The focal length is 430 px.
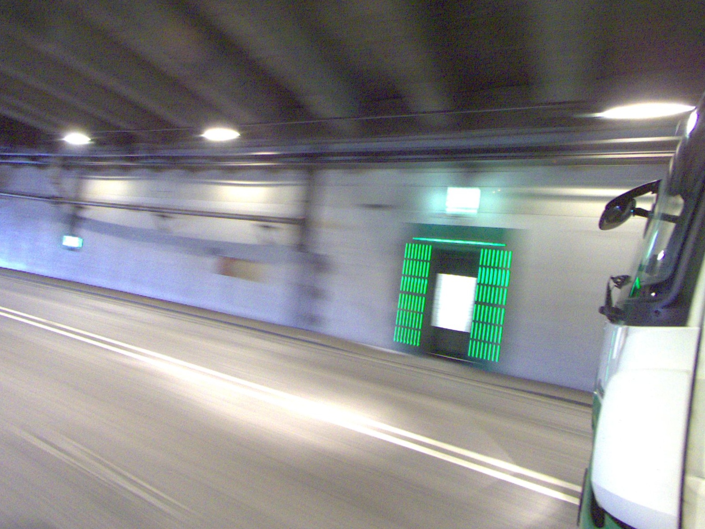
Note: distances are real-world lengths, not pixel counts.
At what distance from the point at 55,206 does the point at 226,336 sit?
11.3 meters

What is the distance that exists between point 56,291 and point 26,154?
24.3 feet

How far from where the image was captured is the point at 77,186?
15.1 m

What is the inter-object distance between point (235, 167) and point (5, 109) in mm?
6700

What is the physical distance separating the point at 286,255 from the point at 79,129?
7.76m

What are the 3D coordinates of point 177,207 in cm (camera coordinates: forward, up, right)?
(1305, 167, -532)

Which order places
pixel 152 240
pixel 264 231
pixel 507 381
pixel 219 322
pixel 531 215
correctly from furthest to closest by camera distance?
pixel 152 240, pixel 264 231, pixel 219 322, pixel 531 215, pixel 507 381

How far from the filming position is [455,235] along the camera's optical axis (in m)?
9.24

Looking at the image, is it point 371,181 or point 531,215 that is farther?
point 371,181

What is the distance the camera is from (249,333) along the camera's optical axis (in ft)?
30.7

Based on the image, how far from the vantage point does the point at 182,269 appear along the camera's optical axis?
1276cm

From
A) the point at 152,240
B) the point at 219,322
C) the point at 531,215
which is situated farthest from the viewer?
the point at 152,240

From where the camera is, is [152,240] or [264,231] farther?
[152,240]

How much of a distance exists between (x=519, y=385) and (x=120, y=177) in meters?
13.5

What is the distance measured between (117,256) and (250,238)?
5.44 meters

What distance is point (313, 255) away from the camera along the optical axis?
10.8 metres

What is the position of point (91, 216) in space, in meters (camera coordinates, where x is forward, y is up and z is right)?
(14.66, 1.59, -9.03)

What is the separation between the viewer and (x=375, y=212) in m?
10.1

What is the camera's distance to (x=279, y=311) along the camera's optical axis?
36.4ft

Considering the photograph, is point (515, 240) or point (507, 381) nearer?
point (507, 381)

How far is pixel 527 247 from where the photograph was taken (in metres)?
8.60

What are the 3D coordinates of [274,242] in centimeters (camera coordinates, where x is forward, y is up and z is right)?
(1141, 55, -207)

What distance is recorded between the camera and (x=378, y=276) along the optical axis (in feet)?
32.7
